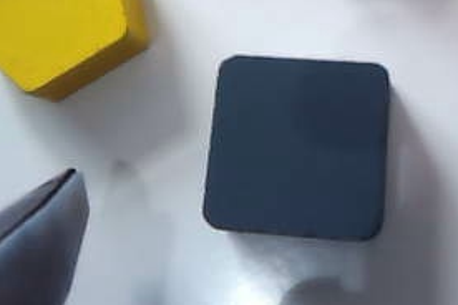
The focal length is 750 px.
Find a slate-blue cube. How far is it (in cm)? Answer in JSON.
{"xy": [296, 166], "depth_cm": 13.7}
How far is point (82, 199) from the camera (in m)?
0.117
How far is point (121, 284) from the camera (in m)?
0.154
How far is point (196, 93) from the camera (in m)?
0.157
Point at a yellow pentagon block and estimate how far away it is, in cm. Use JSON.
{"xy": [53, 9], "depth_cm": 14.8}
